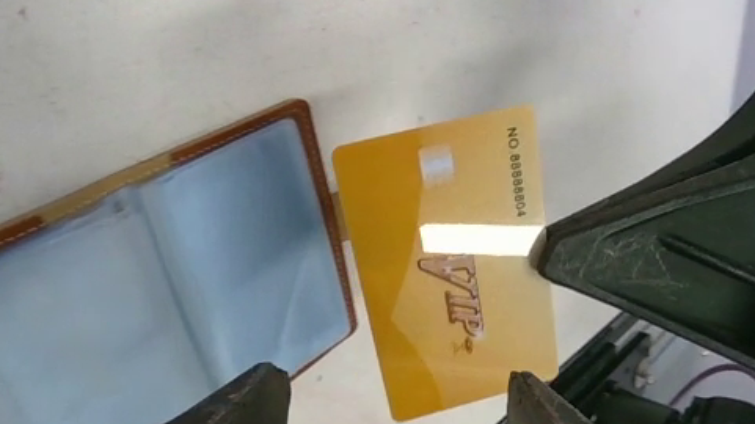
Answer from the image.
L/R of the wallet located at x=16, y=352 w.r.t. gripper	left
axial distance tip to the tan-gold credit card located at x=437, y=182	0.058 m
axial distance tip to the wallet located at x=16, y=352	0.027 m
